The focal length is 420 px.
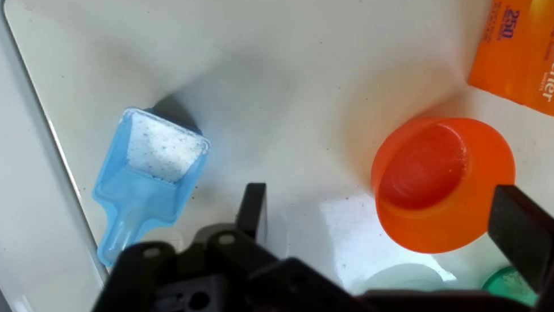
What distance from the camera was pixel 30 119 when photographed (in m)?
0.32

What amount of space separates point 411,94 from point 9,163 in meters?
0.32

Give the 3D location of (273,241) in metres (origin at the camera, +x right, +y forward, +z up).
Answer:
(-0.003, 0.383, -0.078)

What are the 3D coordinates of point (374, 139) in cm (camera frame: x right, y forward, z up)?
(8.4, 35.4, 1.4)

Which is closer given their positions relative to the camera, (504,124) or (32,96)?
(32,96)

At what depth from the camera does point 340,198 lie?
373mm

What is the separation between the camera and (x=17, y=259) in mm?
364

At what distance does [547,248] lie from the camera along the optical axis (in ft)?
0.40

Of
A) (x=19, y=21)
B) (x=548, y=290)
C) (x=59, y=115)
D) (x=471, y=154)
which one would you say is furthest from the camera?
(x=471, y=154)

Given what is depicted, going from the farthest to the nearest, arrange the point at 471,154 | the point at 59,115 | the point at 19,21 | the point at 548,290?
the point at 471,154
the point at 59,115
the point at 19,21
the point at 548,290

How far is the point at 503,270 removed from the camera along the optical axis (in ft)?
1.40

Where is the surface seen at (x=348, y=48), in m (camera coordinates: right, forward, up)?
(0.056, 0.323, 0.084)

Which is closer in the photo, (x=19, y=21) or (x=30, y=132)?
(x=19, y=21)

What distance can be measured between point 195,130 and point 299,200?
0.11 m

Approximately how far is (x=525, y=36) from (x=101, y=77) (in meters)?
0.30

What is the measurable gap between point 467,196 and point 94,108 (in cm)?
32.1

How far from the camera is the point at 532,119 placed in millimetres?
367

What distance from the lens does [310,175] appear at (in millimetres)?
361

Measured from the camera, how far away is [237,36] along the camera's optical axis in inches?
12.31

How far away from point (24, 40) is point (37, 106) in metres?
0.05

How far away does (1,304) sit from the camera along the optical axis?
45.7 cm

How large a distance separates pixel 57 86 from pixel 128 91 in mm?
50
